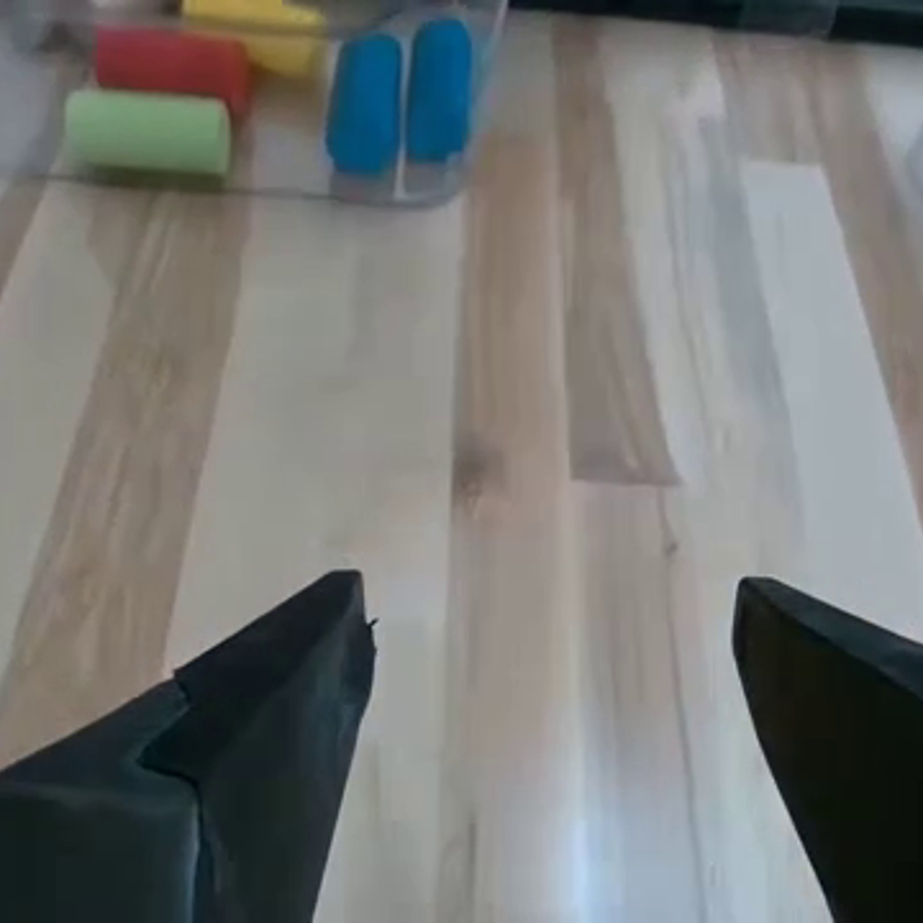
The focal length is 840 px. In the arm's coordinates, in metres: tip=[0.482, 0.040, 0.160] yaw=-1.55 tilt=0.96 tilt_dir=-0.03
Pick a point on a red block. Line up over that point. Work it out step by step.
Red block: at (149, 60)
Spot straight below the gripper: (473, 834)
Error right in the image ≈ -0.144 m
Error up in the image ≈ 0.289 m
Image right, in the arm's axes = (cos(yaw), sin(yaw)) = (cos(-1.55), sin(-1.55)) = (0.021, -1.000)
Image up, in the arm's axes = (-sin(yaw), cos(yaw)) = (1.000, 0.021)
Move = error right · image right + error up · image up = -0.144 · (0.021, -1.000) + 0.289 · (1.000, 0.021) = (0.286, 0.150) m
New position = tip + move = (0.482, 0.040) + (0.286, 0.150) = (0.768, 0.190) m
Length of the move = √(0.286² + 0.150²) = 0.323 m
Lined up to begin with (within 0.02 m)? 0.323 ≥ 0.02, so no
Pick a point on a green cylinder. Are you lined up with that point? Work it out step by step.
Green cylinder: at (134, 129)
Spot straight below the gripper: (473, 834)
Error right in the image ≈ -0.144 m
Error up in the image ≈ 0.252 m
Image right, in the arm's axes = (cos(yaw), sin(yaw)) = (cos(-1.55), sin(-1.55)) = (0.021, -1.000)
Image up, in the arm's axes = (-sin(yaw), cos(yaw)) = (1.000, 0.021)
Move = error right · image right + error up · image up = -0.144 · (0.021, -1.000) + 0.252 · (1.000, 0.021) = (0.249, 0.149) m
New position = tip + move = (0.482, 0.040) + (0.249, 0.149) = (0.731, 0.189) m
Length of the move = √(0.249² + 0.149²) = 0.290 m
Lined up (within 0.02 m)? 0.290 ≥ 0.02, so no
